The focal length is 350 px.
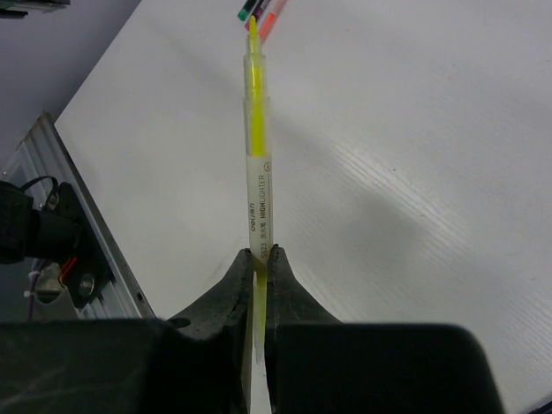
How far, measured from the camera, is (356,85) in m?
0.336

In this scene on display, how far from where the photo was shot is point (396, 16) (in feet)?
1.094

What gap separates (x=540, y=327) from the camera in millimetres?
225

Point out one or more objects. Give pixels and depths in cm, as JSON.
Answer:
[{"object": "slim yellow highlighter pen", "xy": [255, 130], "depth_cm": 12.6}]

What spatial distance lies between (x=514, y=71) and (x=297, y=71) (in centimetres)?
19.9

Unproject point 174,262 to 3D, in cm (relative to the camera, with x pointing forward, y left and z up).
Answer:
(39.3, 11.5, -6.3)

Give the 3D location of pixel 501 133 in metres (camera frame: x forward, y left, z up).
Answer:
(0.265, -0.172, 0.056)

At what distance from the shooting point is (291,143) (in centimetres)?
35.6

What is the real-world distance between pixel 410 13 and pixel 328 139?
0.141 m

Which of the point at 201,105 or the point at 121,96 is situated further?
the point at 121,96

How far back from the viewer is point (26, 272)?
53.6 cm

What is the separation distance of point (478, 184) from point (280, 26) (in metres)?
0.281

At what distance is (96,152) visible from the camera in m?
0.521

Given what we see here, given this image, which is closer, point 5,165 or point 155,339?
point 155,339

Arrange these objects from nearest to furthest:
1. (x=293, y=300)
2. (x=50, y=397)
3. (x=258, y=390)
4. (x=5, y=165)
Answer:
(x=50, y=397)
(x=258, y=390)
(x=293, y=300)
(x=5, y=165)

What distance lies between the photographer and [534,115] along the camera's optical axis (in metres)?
0.257

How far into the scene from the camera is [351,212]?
307 mm

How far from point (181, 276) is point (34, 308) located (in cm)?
28.7
